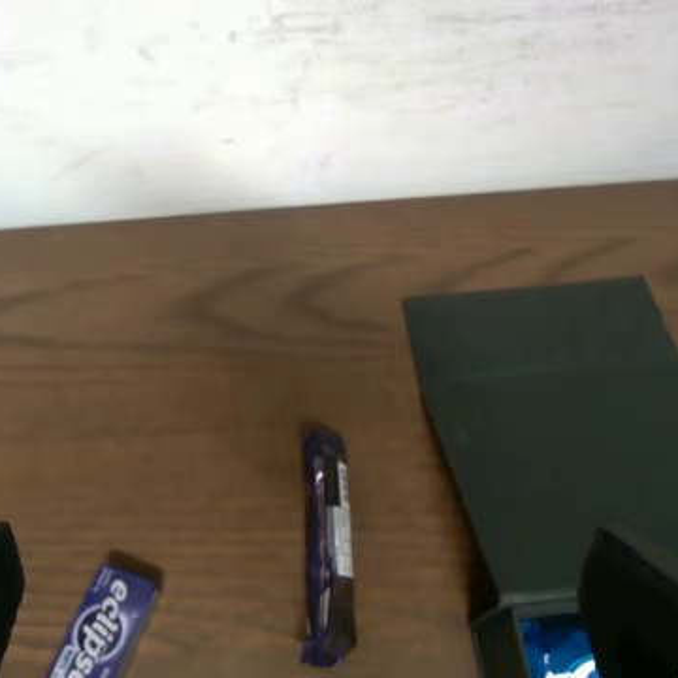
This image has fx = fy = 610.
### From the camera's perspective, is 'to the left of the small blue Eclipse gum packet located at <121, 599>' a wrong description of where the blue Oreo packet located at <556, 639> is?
yes

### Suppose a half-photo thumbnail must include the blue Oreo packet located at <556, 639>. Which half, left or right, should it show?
right

